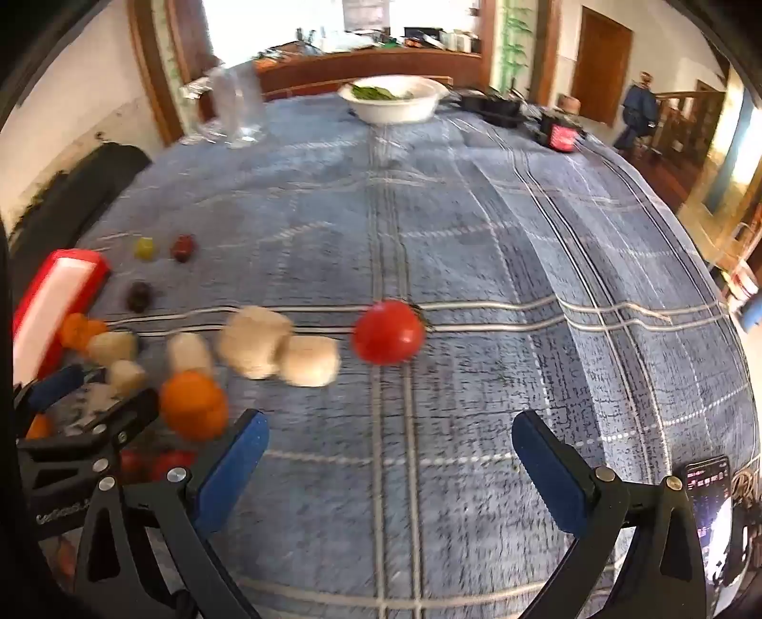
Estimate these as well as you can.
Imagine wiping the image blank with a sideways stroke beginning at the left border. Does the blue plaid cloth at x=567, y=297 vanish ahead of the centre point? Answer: no
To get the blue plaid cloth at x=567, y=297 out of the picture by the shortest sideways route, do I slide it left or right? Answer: right
